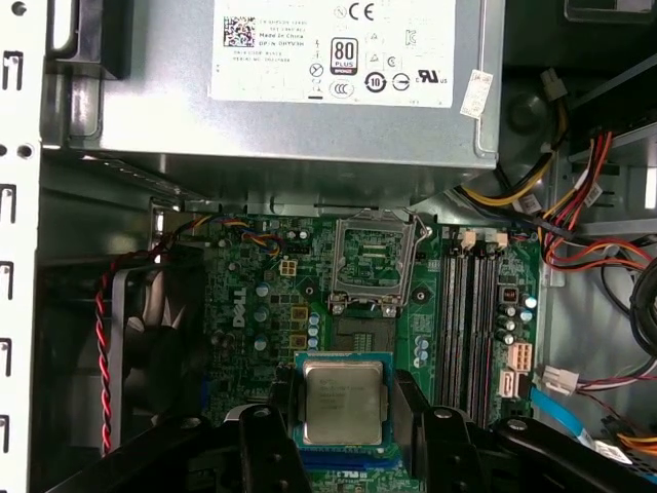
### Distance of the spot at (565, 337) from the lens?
293 mm.

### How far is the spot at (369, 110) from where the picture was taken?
131 mm.

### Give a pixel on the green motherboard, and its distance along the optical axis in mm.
(246, 308), 274 mm

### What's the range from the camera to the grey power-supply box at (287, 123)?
131 mm.

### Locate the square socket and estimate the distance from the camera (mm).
(375, 257), 274 mm

